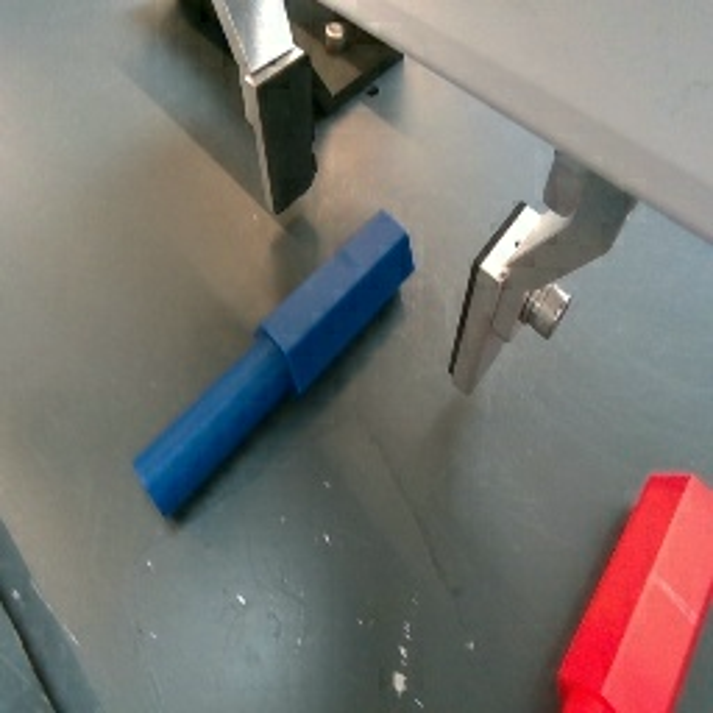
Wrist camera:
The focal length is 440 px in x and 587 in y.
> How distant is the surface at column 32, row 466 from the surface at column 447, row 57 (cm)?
13.7 cm.
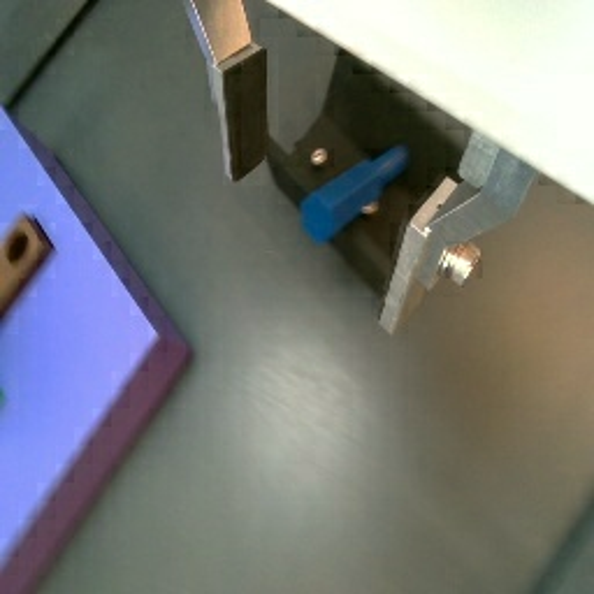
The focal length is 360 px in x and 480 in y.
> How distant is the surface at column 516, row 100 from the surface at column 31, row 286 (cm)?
30.0 cm.
